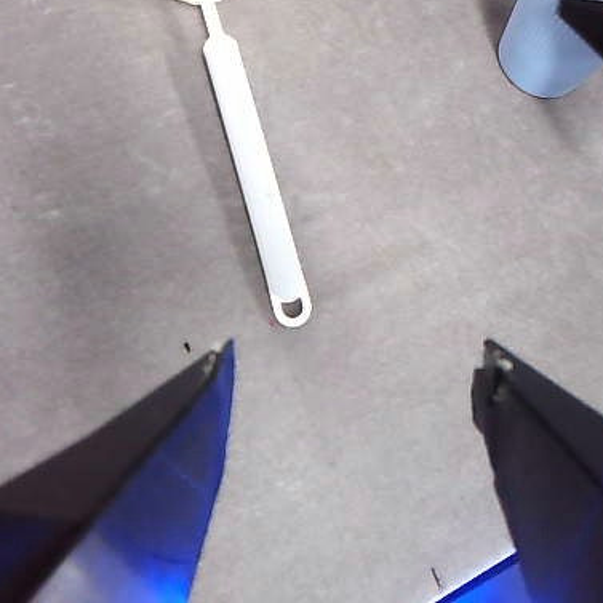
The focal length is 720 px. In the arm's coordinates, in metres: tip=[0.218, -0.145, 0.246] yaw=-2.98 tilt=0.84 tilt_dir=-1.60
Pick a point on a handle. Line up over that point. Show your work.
Handle: pixel (275, 247)
Going straight down, the gripper lands at: (258, 514)
Error right in the picture ≈ 0.001 m
Error up in the picture ≈ 0.124 m
Picture right, in the arm's axes = (cos(yaw), sin(yaw)) = (cos(-2.98), sin(-2.98)) = (-0.987, -0.161)
Picture up, in the arm's axes = (-sin(yaw), cos(yaw)) = (0.161, -0.987)
Move = error right · picture right + error up · picture up = 0.001 · (-0.987, -0.161) + 0.124 · (0.161, -0.987) = (0.019, -0.123) m
New position = tip + move = (0.218, -0.145) + (0.019, -0.123) = (0.237, -0.268) m
Distance to move = √(0.019² + (-0.123)²) = 0.124 m
Lined up already (within 0.02 m)? 0.124 ≥ 0.02, so no
